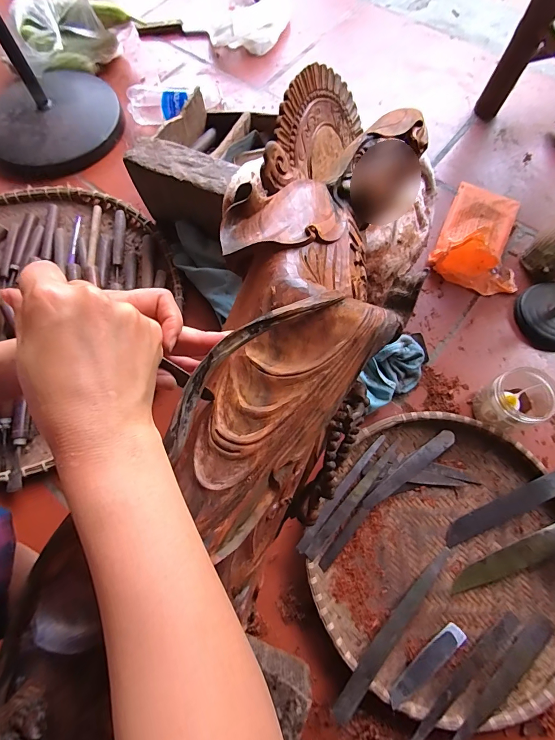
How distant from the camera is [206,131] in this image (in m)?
0.65

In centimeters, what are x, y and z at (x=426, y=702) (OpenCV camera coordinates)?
(16.7, 37.2, 39.3)

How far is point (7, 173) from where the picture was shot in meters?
0.69

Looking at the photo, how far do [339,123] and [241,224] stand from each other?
217 mm

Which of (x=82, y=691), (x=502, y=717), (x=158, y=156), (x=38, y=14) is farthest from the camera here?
(x=38, y=14)

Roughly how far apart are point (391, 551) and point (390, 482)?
0.284 feet

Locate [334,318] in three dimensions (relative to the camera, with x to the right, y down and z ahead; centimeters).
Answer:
(4.2, -3.8, 25.9)

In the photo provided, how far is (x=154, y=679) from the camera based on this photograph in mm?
149

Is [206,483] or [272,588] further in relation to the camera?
[272,588]

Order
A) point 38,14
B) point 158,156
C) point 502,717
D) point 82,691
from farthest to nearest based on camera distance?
point 38,14 > point 158,156 > point 502,717 > point 82,691

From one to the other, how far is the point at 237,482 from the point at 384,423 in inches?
11.66

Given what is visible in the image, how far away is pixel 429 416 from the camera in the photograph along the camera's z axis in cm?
48.4

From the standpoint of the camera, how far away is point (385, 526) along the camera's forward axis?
0.47 metres

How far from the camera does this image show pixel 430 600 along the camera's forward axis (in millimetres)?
438

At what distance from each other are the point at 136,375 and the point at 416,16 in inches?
45.22

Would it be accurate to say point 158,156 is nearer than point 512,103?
Yes

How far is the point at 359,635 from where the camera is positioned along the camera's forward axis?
42.4cm

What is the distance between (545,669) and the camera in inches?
15.93

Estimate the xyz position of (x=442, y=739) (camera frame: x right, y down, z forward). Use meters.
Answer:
(0.178, 0.399, 0.380)

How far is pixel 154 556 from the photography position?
0.549ft

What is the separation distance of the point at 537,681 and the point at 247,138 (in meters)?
0.84

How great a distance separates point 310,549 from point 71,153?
2.660ft

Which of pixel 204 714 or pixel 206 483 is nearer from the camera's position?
pixel 204 714
